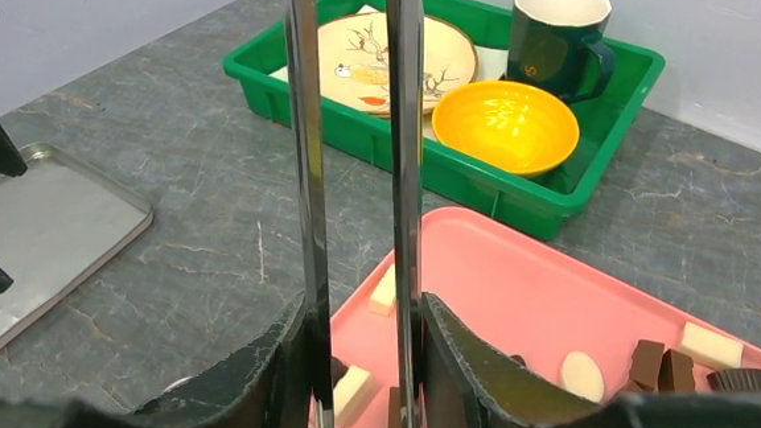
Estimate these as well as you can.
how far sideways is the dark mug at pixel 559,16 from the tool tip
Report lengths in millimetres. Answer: right: 178 mm
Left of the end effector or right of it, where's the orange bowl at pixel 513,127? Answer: right
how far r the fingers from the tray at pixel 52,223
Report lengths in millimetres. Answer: 423 mm
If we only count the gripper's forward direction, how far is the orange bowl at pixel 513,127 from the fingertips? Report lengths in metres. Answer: 0.298 m
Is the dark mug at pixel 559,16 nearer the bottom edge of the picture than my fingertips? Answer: no
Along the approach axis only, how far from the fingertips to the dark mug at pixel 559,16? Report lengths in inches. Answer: 15.1 in
